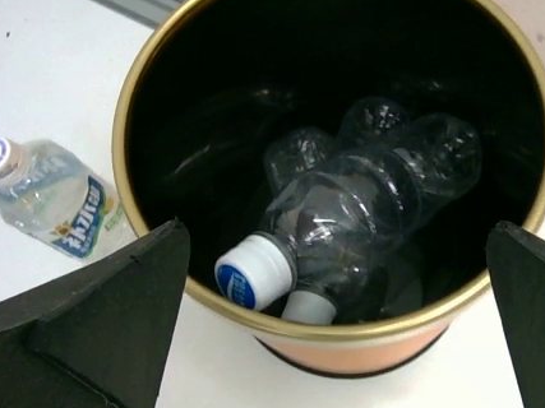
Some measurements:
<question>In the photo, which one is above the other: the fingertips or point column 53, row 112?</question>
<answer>Point column 53, row 112.</answer>
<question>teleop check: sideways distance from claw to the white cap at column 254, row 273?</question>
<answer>Left by 0.037 m.</answer>
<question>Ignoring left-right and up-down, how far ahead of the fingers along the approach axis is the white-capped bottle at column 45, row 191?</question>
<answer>0.132 m.</answer>
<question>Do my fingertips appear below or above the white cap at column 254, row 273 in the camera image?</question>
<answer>Above.</answer>
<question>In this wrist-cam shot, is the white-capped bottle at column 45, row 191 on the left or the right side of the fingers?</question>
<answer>Left.</answer>
